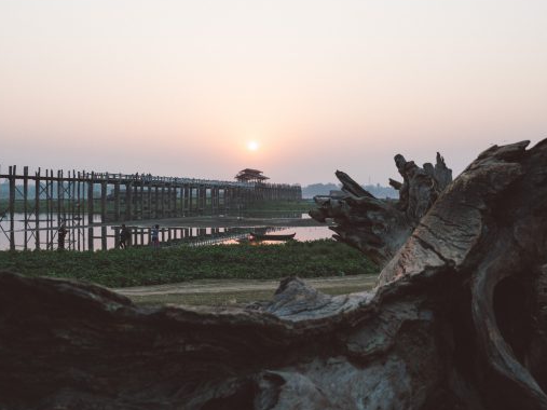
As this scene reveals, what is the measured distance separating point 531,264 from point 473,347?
1053mm

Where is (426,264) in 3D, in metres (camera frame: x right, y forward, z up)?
(1.20, 4.15, -0.47)

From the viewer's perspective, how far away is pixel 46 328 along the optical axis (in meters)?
2.61

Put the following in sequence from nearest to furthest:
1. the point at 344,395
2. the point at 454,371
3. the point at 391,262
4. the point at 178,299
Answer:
the point at 344,395 < the point at 454,371 < the point at 391,262 < the point at 178,299

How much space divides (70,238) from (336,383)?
4264 cm

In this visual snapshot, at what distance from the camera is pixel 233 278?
757 inches

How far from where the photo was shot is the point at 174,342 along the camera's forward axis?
290 cm

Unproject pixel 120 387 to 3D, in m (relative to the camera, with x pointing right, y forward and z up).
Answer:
(-0.84, 2.83, -1.00)

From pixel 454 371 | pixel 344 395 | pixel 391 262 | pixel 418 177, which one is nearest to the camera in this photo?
pixel 344 395

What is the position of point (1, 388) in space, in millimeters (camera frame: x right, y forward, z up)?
(-1414, 2651, -957)

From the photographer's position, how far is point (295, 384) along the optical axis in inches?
115

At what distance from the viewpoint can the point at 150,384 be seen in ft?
9.56

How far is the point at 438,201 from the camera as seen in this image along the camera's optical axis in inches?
202

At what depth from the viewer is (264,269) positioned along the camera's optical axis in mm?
20624

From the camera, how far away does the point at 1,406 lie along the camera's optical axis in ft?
8.55

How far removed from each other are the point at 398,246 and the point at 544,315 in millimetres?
2030

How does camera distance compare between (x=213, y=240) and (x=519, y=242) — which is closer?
(x=519, y=242)

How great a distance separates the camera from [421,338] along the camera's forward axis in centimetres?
384

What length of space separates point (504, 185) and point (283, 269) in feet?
53.6

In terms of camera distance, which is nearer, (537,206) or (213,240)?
(537,206)

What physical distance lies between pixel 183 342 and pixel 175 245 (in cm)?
3383

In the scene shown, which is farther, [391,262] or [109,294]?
[391,262]

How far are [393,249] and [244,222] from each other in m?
53.3
